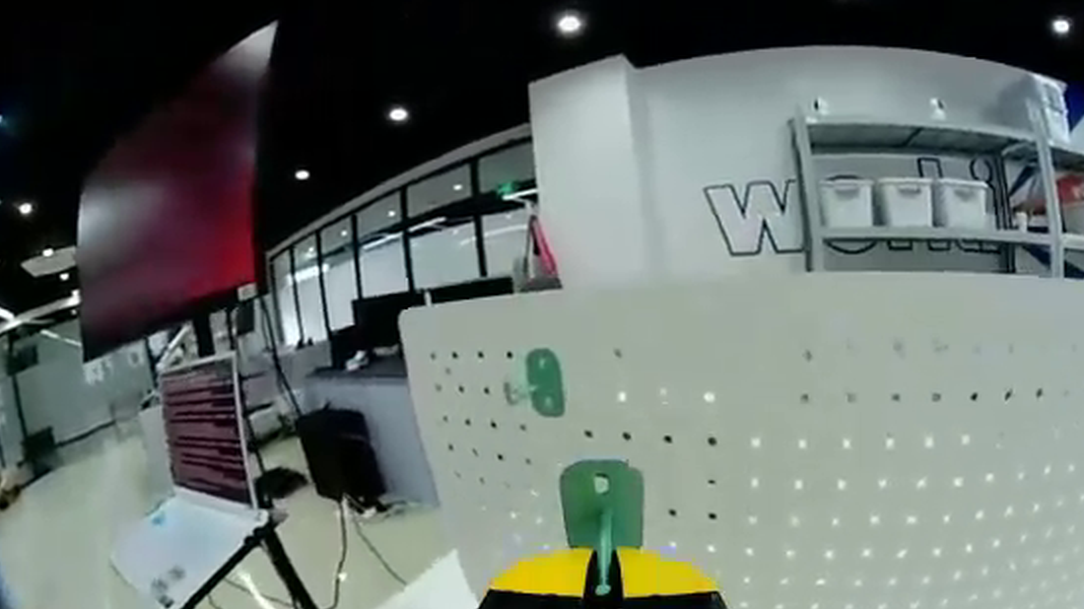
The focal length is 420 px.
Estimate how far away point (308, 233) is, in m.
4.721
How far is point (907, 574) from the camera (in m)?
0.189
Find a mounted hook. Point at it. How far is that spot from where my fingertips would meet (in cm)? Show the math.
Where the fingertips would meet: pixel (638, 526), depth ~ 12.8 cm
Mounted hook: pixel (542, 381), depth ~ 26.4 cm
Forward = object depth - fingertip depth = 26.4 - 12.8 = 13.6 cm
Right of the fingertips ~ -5.0 cm
Down from the fingertips ~ -3.9 cm
Total distance = sqrt(forward**2 + right**2 + down**2) = sqrt(13.6**2 + (-5.0)**2 + (-3.9)**2) = 15.0 cm
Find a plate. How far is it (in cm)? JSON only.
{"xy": [872, 481], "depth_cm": 19.2}
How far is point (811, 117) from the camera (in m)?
1.558
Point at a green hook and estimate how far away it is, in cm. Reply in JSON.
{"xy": [602, 505], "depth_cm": 12.1}
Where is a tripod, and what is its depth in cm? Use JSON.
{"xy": [298, 586], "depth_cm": 55.7}
